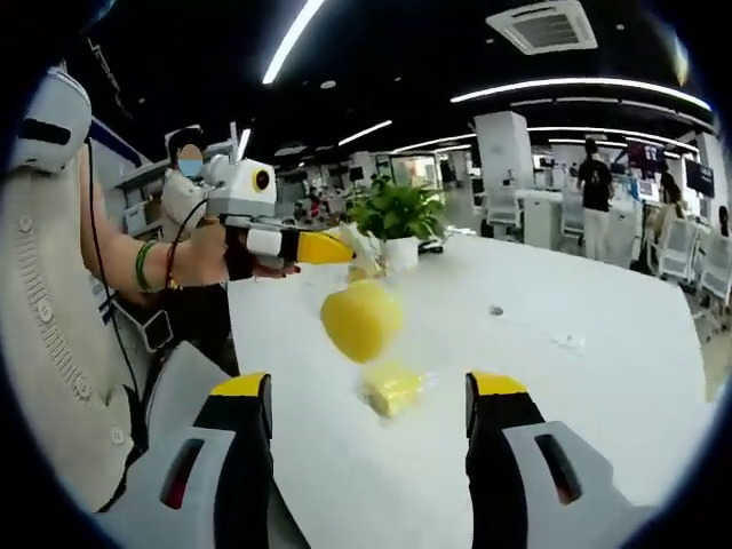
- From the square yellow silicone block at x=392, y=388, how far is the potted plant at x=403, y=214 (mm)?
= 613
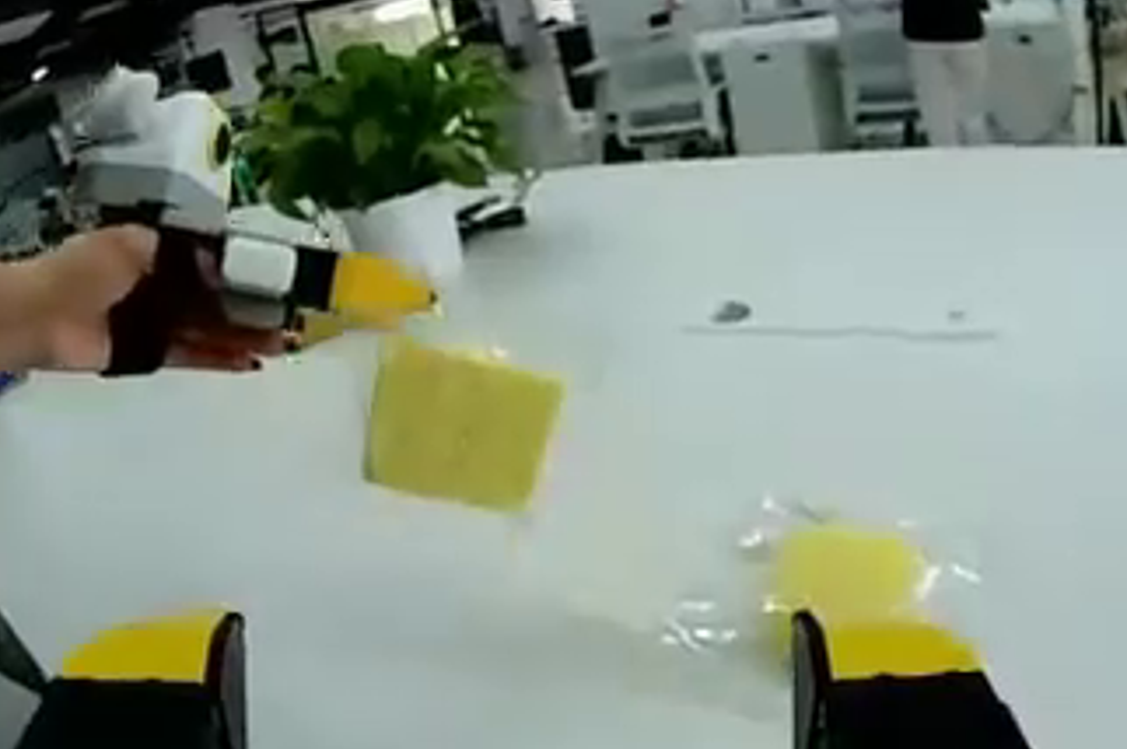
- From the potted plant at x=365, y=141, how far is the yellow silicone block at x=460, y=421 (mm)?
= 545
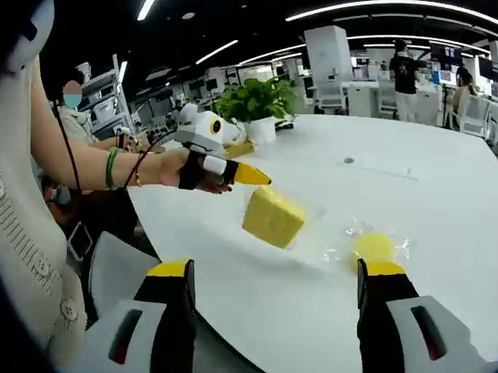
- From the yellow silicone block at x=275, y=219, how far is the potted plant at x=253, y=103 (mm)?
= 600
